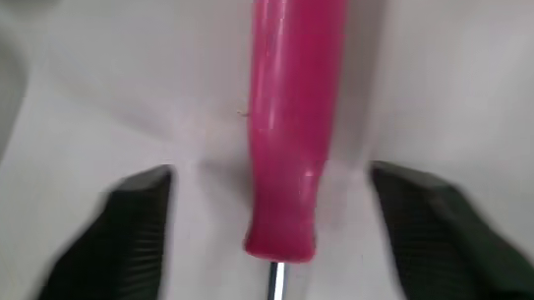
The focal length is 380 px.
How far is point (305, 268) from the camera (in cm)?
10.2
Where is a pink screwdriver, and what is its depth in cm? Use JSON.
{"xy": [301, 56], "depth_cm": 9.0}
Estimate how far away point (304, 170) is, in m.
0.10
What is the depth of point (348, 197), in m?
0.10
